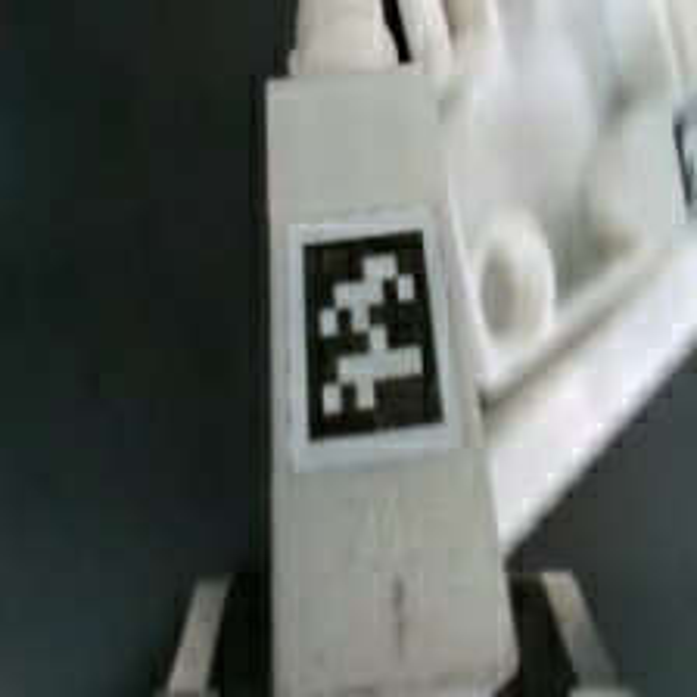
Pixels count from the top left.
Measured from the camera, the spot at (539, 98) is 21.0 cm away.
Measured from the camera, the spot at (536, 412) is 17.4 cm away.
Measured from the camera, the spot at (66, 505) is 17.5 cm away.
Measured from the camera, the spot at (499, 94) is 20.7 cm away.
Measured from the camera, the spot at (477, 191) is 20.4 cm away.
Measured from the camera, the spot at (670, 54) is 19.4 cm away.
